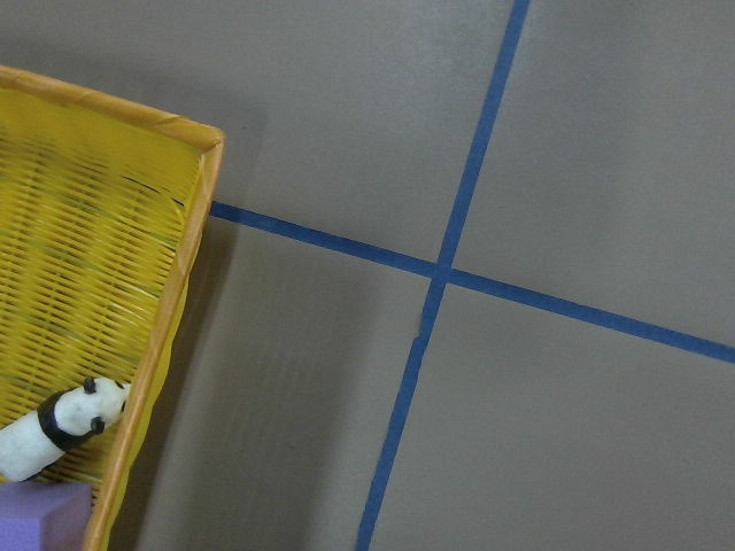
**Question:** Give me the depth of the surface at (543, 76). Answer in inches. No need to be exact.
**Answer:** About 14 in.

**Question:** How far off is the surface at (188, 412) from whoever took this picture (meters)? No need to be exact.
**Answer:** Roughly 0.35 m.

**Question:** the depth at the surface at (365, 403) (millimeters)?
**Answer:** Its depth is about 350 mm.

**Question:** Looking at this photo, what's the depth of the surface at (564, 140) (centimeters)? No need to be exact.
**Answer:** Estimated at 35 cm.

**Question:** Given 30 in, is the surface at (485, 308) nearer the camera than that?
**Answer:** Yes

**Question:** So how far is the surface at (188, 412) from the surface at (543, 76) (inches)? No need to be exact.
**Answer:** The distance is about 13 in.

